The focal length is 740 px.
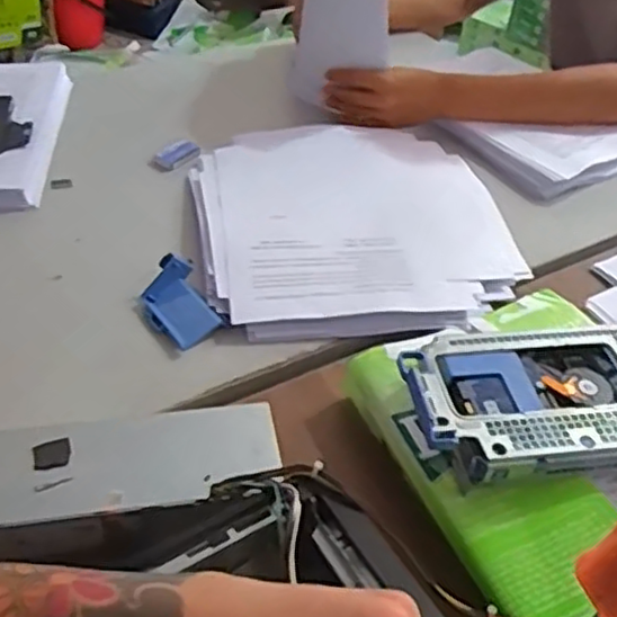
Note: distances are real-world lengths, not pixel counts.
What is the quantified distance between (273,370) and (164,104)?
419mm

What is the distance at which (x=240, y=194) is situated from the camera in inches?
31.57

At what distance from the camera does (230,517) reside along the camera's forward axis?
47.1 cm

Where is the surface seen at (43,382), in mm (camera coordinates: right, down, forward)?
(-226, 63, 627)

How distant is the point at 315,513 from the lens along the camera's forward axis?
0.490 metres

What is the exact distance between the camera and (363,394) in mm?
610

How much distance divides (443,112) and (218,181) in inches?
12.57

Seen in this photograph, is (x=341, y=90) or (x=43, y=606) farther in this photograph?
(x=341, y=90)

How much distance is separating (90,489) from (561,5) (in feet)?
3.666

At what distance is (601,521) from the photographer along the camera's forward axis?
1.687 feet

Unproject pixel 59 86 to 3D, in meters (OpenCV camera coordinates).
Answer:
(-0.341, -0.303, 0.979)

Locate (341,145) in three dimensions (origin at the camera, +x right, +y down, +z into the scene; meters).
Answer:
(0.038, -0.188, 0.850)

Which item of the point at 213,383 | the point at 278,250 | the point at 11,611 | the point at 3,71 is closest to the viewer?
the point at 11,611

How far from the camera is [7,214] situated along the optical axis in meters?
0.822

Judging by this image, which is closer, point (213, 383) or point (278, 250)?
point (213, 383)

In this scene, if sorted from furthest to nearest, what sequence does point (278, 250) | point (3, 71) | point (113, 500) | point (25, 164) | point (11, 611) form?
point (3, 71) → point (25, 164) → point (278, 250) → point (113, 500) → point (11, 611)

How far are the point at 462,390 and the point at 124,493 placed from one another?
0.814 ft

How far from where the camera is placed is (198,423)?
54.0 cm

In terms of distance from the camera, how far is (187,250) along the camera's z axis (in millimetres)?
767

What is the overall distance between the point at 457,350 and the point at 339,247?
8.70 inches

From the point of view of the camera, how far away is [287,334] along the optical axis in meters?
0.693

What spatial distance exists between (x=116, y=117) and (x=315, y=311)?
43.4cm
